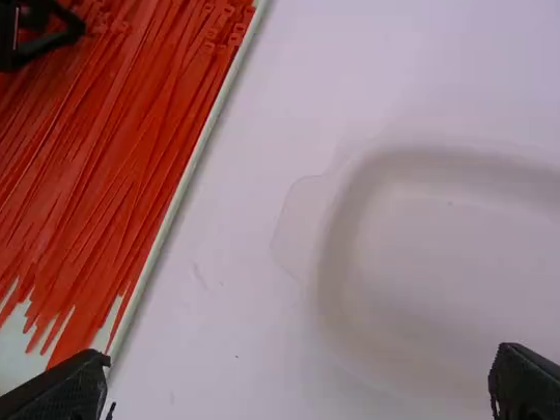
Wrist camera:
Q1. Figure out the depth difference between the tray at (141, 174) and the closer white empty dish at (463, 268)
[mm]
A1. 55 mm.

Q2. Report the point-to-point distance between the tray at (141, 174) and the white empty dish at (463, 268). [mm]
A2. 229 mm.

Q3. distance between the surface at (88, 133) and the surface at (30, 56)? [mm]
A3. 64 mm.

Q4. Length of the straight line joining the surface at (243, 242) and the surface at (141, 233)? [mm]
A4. 73 mm.

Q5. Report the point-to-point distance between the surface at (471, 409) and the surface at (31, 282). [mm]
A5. 308 mm.

